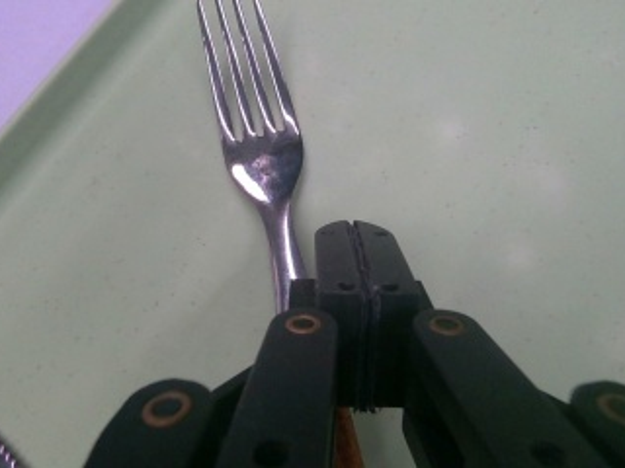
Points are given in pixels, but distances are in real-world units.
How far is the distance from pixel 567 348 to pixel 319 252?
0.247 feet

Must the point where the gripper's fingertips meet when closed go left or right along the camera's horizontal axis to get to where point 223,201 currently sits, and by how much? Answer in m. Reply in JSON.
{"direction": "left", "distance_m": 0.035}

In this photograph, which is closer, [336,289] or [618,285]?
[336,289]

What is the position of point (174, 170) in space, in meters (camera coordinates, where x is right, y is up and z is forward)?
(-0.043, 0.020, 0.131)

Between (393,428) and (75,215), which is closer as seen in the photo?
(393,428)

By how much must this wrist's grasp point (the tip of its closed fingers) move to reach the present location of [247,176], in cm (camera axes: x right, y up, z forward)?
(-2.8, 2.5, 1.5)

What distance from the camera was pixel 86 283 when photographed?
0.123 m

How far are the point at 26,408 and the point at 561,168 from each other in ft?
0.550

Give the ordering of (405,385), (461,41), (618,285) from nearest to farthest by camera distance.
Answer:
(405,385) < (618,285) < (461,41)

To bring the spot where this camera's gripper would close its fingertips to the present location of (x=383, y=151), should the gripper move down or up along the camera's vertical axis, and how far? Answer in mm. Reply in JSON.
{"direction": "up", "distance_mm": 33}

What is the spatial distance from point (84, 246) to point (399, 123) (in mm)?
103

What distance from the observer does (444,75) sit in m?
0.136

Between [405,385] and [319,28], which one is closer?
[405,385]

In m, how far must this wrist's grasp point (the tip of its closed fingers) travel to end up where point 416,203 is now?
0.030

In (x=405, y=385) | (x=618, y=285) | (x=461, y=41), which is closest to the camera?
(x=405, y=385)

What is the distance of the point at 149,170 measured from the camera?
13.2 centimetres

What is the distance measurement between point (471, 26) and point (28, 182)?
15.2cm

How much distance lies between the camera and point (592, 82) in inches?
5.24

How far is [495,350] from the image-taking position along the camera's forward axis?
2.54 inches

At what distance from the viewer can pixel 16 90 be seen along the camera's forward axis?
14.6cm

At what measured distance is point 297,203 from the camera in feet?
0.417

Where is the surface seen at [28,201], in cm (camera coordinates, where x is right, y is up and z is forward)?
(-8.9, 1.0, 13.1)

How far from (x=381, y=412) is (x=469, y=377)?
0.043 m

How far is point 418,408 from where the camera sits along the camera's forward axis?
2.79 inches

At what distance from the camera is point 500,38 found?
0.139 metres

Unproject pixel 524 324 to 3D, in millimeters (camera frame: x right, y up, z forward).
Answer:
(57, -25, 115)

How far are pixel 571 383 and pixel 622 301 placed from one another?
1.07 inches
